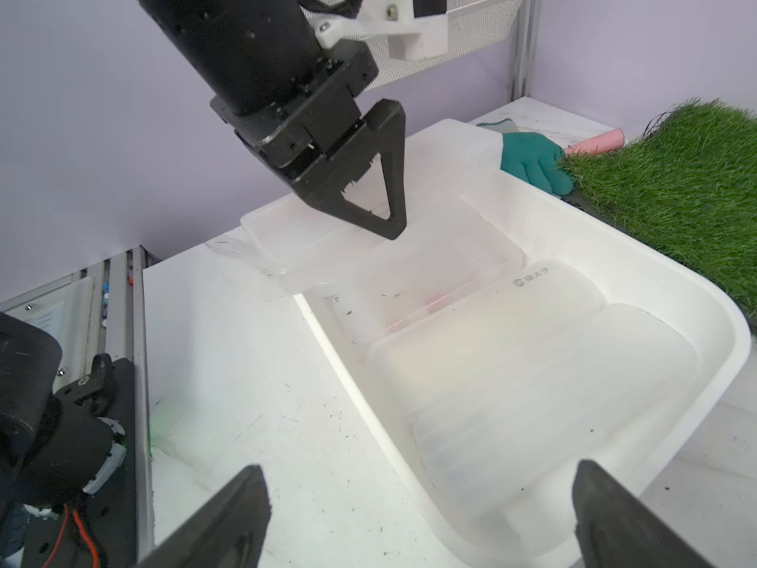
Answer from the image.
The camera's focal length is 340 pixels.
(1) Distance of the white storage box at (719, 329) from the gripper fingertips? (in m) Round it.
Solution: 0.25 meters.
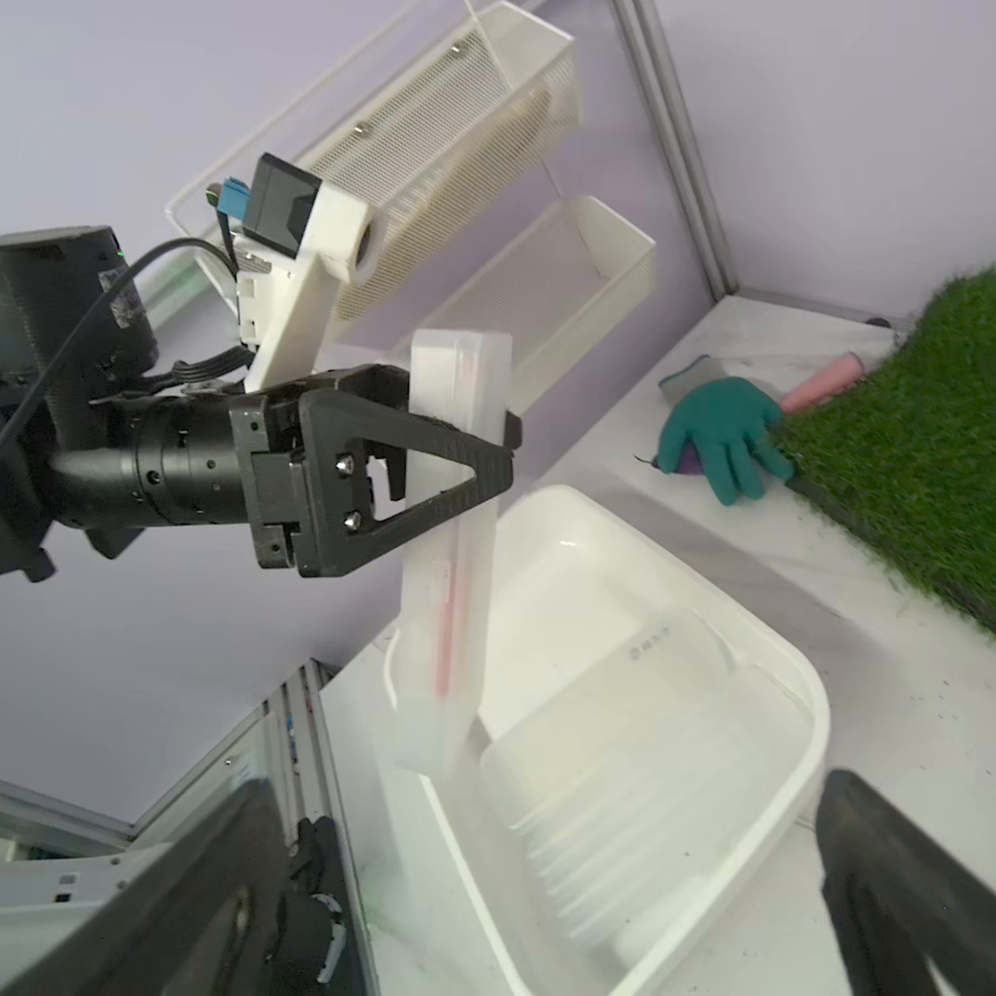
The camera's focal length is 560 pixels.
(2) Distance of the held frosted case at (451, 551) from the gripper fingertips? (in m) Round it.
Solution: 0.16 meters.
